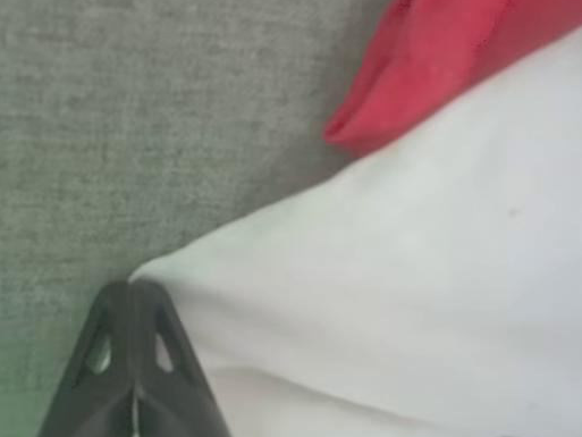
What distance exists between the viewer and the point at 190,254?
0.091 meters

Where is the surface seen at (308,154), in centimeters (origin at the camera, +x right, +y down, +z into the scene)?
(0.3, -1.1, 9.9)

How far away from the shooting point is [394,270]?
0.318 feet

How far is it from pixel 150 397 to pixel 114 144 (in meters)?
0.038

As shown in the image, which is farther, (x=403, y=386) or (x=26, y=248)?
(x=403, y=386)

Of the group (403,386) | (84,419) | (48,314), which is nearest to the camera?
(84,419)

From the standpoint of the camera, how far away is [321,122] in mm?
99

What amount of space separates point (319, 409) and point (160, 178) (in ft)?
0.165

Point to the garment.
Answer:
[507,300]

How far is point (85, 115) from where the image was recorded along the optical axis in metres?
0.079

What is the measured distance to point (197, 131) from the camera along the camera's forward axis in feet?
0.292

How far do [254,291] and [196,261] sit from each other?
0.41 inches

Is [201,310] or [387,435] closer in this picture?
[201,310]

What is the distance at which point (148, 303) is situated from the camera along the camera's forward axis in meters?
0.084

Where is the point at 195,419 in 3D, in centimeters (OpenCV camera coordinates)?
(-1.1, 2.4, 6.6)

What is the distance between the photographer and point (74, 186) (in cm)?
8.1

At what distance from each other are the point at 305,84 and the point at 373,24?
0.051ft

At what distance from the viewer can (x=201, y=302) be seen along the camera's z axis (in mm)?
90
